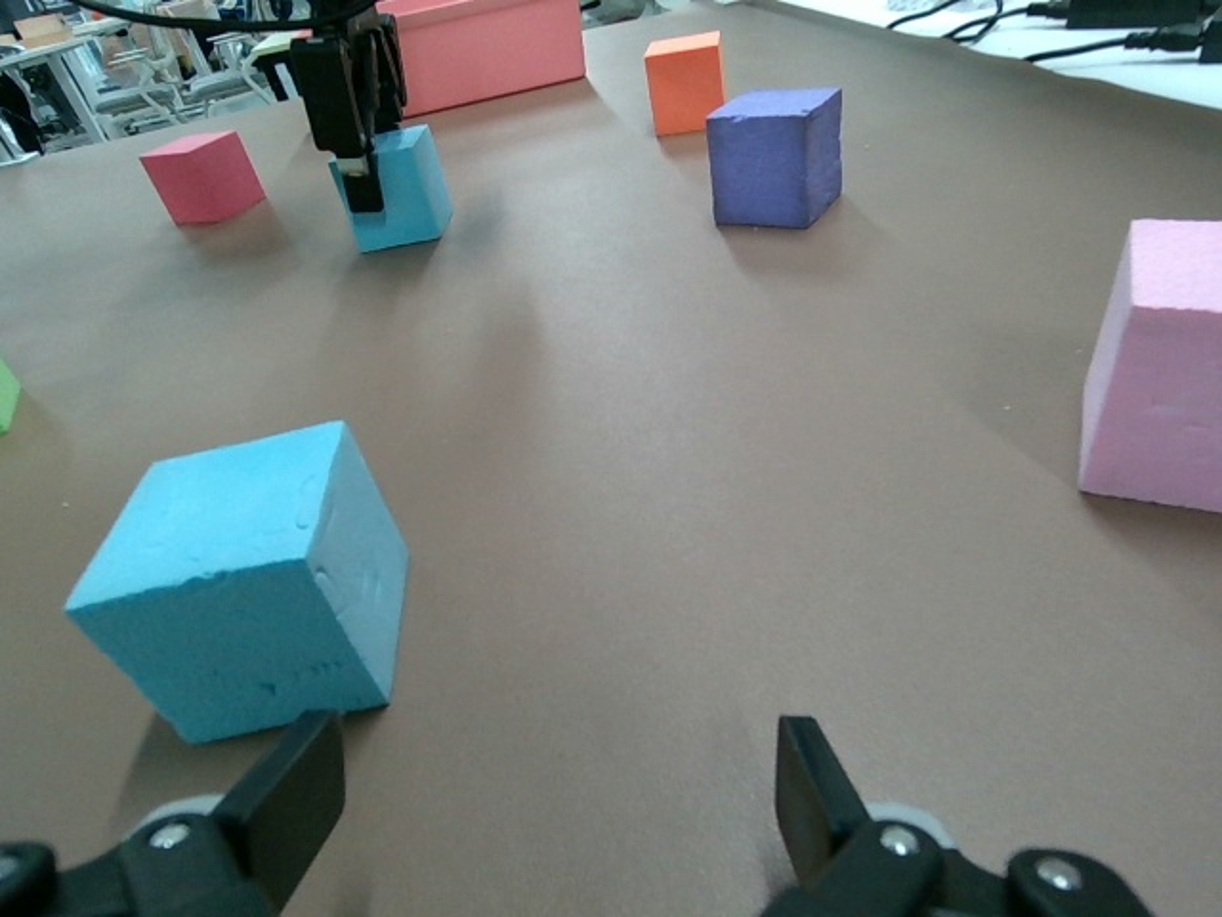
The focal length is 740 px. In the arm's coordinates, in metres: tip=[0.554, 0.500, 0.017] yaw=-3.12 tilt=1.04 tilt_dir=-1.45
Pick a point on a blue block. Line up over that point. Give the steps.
Blue block: at (243, 587)
Spot straight below the gripper: (591, 793)
Gap right in the picture ≈ -0.076 m
Gap up in the picture ≈ 0.031 m
Picture right, in the arm's axes = (cos(yaw), sin(yaw)) = (cos(-3.12), sin(-3.12)) = (-1.000, -0.022)
Picture up, in the arm's axes = (-sin(yaw), cos(yaw)) = (0.022, -1.000)
Move = gap right * picture right + gap up * picture up = -0.076 * (-1.000, -0.022) + 0.031 * (0.022, -1.000) = (0.077, -0.029) m
New position = tip + move = (0.554, 0.500) + (0.077, -0.029) = (0.631, 0.471) m
Distance to move = sqrt(0.077^2 + (-0.029)^2) = 0.082 m
Already lined up (within 0.02 m)? 0.082 >= 0.02, so no
